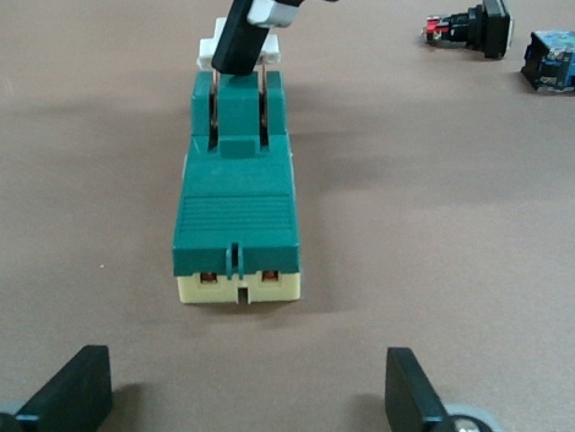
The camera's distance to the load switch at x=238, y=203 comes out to 0.17 meters.
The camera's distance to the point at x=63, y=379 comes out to 0.13 meters.
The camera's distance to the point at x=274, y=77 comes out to 0.22 meters.
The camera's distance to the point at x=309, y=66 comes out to 0.34 meters.
